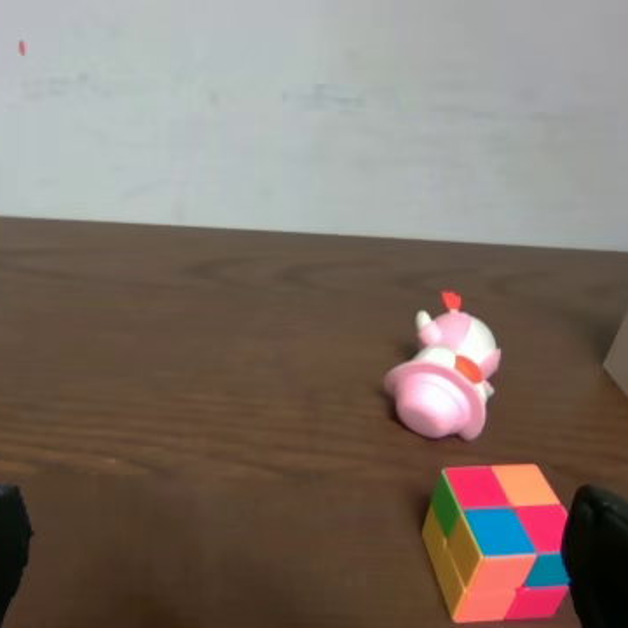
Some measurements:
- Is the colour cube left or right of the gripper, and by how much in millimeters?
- 91 mm to the right
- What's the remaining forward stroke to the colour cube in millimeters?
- 109 mm
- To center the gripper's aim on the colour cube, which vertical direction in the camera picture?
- down
